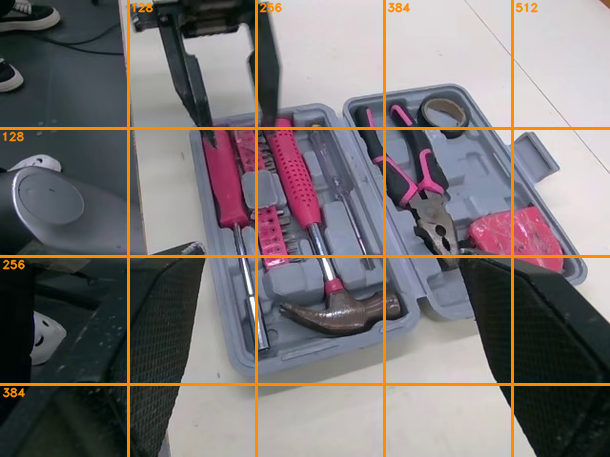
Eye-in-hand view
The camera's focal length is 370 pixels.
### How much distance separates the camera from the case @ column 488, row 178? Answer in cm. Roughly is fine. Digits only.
30

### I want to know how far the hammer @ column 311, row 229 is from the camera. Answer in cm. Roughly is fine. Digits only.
26

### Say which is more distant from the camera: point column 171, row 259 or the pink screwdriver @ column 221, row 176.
pink screwdriver @ column 221, row 176

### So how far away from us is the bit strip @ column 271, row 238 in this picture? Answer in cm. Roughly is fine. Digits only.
26

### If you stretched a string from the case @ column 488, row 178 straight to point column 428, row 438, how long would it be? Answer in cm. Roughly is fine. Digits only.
20

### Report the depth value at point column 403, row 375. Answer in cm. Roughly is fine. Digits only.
23

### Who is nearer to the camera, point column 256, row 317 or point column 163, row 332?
point column 163, row 332

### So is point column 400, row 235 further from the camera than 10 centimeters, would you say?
yes

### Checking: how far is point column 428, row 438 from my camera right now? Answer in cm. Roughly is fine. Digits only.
22

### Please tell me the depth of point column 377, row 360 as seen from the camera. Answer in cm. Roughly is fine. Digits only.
23

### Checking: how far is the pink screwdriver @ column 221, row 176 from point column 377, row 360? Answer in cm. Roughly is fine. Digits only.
17

